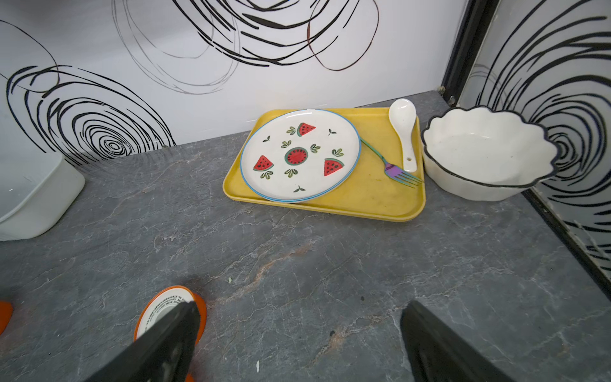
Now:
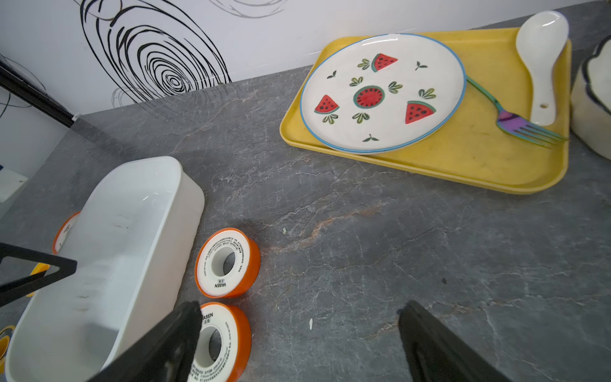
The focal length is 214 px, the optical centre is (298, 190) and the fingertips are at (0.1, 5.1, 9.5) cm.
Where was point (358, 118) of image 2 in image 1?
[289, 173]
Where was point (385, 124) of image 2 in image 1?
[309, 177]
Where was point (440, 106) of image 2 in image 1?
[347, 161]
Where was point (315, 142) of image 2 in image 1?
[255, 195]
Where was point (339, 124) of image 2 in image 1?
[274, 179]
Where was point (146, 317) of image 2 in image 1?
out of view
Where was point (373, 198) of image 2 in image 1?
[305, 238]
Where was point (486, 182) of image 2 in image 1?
[382, 215]
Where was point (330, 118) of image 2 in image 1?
[266, 175]
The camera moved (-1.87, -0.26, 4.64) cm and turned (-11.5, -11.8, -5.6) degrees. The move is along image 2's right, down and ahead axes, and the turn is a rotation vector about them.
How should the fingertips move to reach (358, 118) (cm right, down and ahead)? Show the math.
In image 1: (289, 173)
Lens distortion: small
Without the rotation = (289, 173) rotated by (11.5, 11.8, 5.6) degrees = (338, 129)
Parallax in x = 338 − 358 = -20 px
Pixels from centre = 338 − 298 = 40 px
Depth = (focal length × move right − pixels from centre × move ahead) ÷ parallax = (214 × (-1.87) − 40 × 4.64) ÷ (-20) = (-400.18 − 185.6) ÷ (-20) = -585.78 ÷ (-20) = 29.3 cm
Right of the camera ≈ 8.1 cm
Down from the camera ≈ -9.1 cm
From the fingertips = (right, down, depth) − fingertips = (8.1, -9.1, 29.3) − (0.1, 5.1, 9.5) = (8.0, -14.2, 19.8) cm
Between the fingers? no
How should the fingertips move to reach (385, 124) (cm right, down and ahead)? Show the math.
In image 1: (309, 177)
Lens distortion: small
Without the rotation = (309, 177) rotated by (11.5, 11.8, 5.6) degrees = (359, 135)
Parallax in x = 359 − 385 = -26 px
Pixels from centre = 359 − 298 = 61 px
Depth = (focal length × move right − pixels from centre × move ahead) ÷ parallax = (214 × (-1.87) − 61 × 4.64) ÷ (-26) = (-400.18 − 283.04) ÷ (-26) = -683.22 ÷ (-26) = 26.3 cm
Right of the camera ≈ 10.7 cm
Down from the camera ≈ -7.5 cm
From the fingertips = (right, down, depth) − fingertips = (10.7, -7.5, 26.3) − (0.1, 5.1, 9.5) = (10.6, -12.6, 16.8) cm
Between the fingers? no
